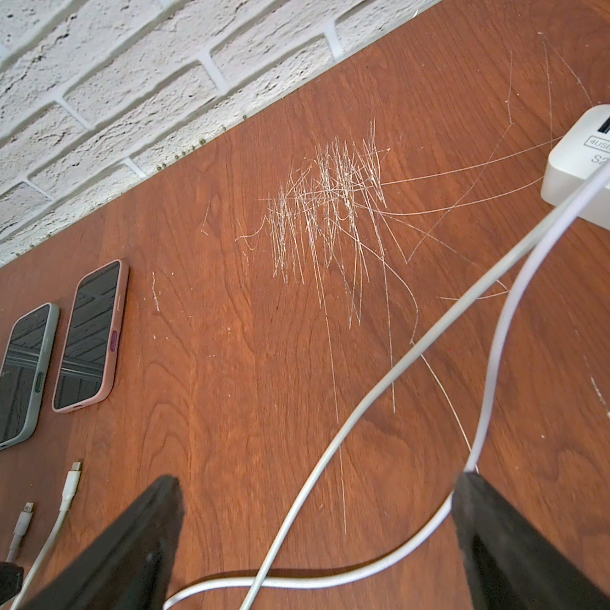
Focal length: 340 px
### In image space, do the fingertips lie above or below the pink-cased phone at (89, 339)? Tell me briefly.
The fingertips appear below the pink-cased phone at (89, 339) in the shot.

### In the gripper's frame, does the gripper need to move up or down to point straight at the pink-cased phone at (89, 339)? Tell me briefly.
You'd move down.

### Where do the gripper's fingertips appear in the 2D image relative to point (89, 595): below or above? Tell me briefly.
The gripper's fingertips appear above point (89, 595) in the 2D image.

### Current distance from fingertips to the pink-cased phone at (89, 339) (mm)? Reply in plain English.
Straight-line range from the fingertips to the pink-cased phone at (89, 339): 369 mm.

